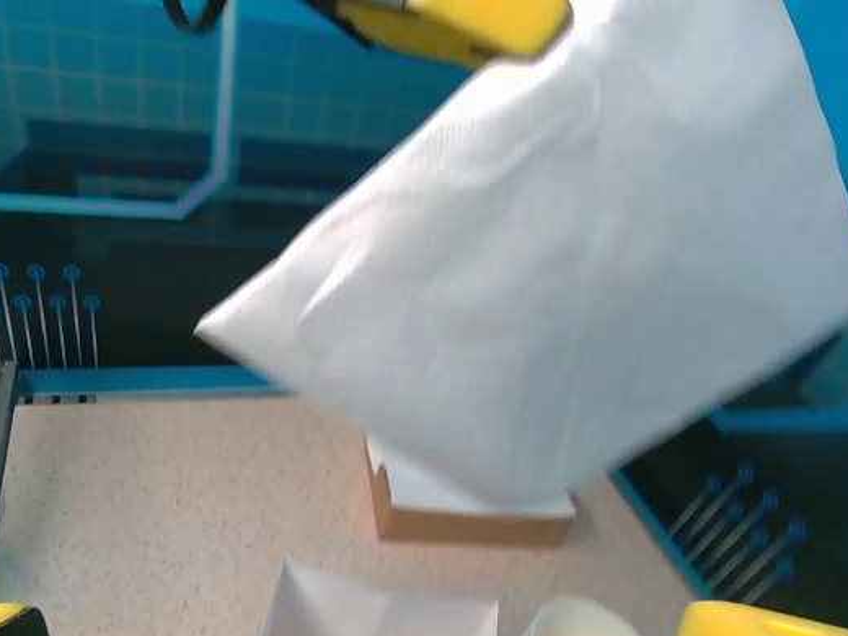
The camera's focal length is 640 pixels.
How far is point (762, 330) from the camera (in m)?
0.25
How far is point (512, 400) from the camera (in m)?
0.24
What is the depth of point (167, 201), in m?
0.69
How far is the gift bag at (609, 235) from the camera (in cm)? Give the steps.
Real span ≈ 17.8 cm
Endpoints: (356, 423), (812, 86)
Span in pixels = √((812 - 356)² + (423 - 86)²) = 567 px
Distance = focal length · real span / span in pixels = 640 · 17.8 / 567 = 20.1 cm
